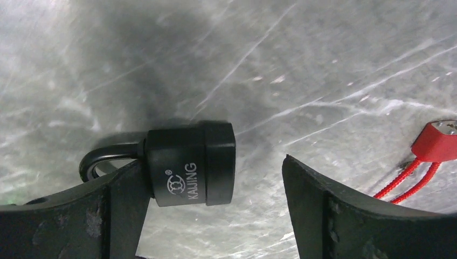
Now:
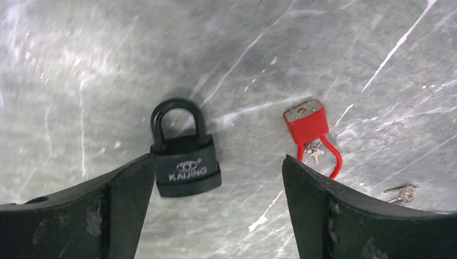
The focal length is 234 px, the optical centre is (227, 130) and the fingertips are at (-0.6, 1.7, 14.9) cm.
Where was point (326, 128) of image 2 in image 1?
[450, 157]
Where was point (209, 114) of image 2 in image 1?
[385, 91]
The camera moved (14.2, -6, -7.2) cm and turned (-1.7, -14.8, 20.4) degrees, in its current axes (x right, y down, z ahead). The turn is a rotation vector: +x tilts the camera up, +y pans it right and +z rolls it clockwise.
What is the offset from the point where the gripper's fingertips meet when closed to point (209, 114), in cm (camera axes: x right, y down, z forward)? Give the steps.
Match in image 1: (385, 91)
Lens distortion: small
With the camera's turn undone = (385, 91) rotated by (1.7, 14.8, -20.4) degrees = (461, -5)
Parallax in x = 461 - 209 = 252 px
Pixels from centre = 461 - 227 = 234 px
Depth = (focal length * move right - pixels from centre * move ahead) / parallax = (234 * 14.2 - 234 * (-7.2)) / 252 = (3322.8 - (-1684.8)) / 252 = 5007.6 / 252 = 19.9 cm
Right of the camera = (x - centre x) * depth / focal length = (209 - 227) * 19.9 / 234 = -1.5 cm
Down from the camera = (y - centre y) * depth / focal length = (114 - 130) * 19.9 / 234 = -1.4 cm
From the fingertips = (right, down, depth) - fingertips = (-1.5, -1.4, 19.9) - (-0.6, 1.7, 14.9) = (-0.9, -3.1, 5.0) cm
Between the fingers? no
